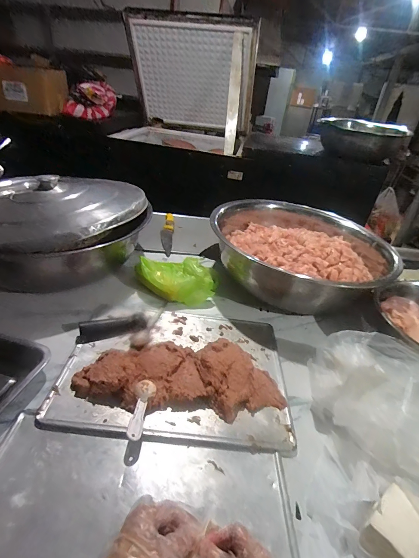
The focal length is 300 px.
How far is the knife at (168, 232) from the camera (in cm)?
114.7
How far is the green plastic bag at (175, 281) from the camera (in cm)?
85.1
